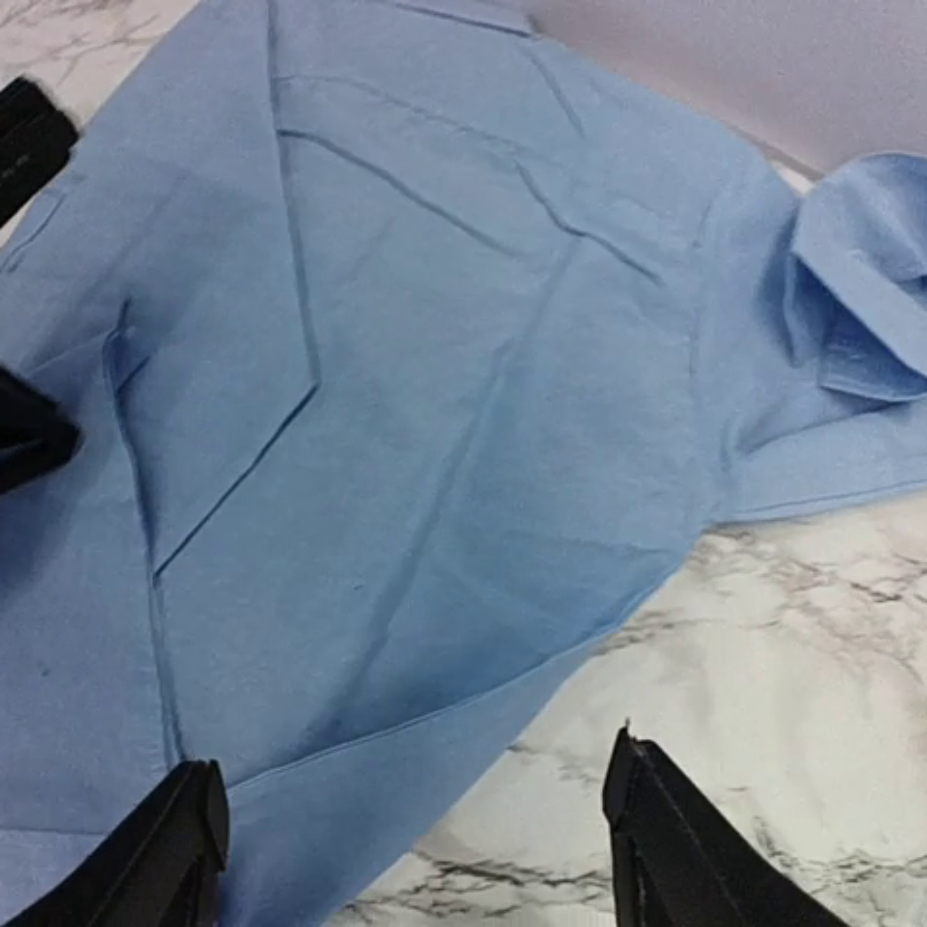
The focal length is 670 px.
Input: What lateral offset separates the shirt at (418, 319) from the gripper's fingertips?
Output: Maybe 1.0 centimetres to the right.
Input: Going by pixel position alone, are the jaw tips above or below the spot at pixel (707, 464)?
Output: In the picture, the jaw tips are below the spot at pixel (707, 464).
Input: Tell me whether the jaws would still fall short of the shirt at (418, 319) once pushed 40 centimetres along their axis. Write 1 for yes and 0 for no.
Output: 0
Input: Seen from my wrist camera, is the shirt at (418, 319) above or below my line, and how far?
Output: Estimate: 1.8 centimetres up.
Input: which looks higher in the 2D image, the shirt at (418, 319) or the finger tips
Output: In the 2D image, the shirt at (418, 319) appears higher than the finger tips.
